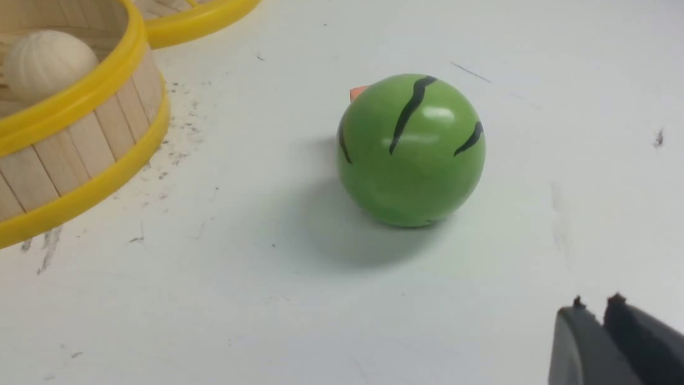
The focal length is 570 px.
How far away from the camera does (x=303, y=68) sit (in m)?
0.435

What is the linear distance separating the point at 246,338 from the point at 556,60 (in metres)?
0.303

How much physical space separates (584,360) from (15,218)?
306mm

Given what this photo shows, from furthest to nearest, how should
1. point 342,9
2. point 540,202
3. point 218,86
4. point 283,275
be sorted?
point 342,9, point 218,86, point 540,202, point 283,275

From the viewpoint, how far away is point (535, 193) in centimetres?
31.3

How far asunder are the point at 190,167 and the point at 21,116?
0.094 m

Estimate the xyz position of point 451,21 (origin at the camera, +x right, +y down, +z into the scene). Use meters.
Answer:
(0.091, -0.142, 0.476)

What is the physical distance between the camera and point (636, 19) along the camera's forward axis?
0.453m

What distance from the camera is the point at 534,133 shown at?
354 millimetres

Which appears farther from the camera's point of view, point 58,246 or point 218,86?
point 218,86

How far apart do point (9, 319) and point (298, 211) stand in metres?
0.147

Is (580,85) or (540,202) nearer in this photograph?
(540,202)

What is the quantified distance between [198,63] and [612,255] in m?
0.328

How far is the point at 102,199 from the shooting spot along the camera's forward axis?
13.24 inches

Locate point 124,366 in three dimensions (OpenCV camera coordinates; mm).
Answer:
(-95, 76, 253)

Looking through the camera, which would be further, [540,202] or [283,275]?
[540,202]

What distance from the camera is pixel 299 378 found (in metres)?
0.240

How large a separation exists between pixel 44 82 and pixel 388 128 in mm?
215

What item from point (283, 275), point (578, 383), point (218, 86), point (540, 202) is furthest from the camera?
point (218, 86)

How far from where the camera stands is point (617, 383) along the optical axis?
8.3cm

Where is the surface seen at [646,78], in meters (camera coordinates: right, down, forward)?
(0.211, -0.079, 0.390)

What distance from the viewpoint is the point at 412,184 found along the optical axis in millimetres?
259

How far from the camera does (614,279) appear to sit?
0.265 meters
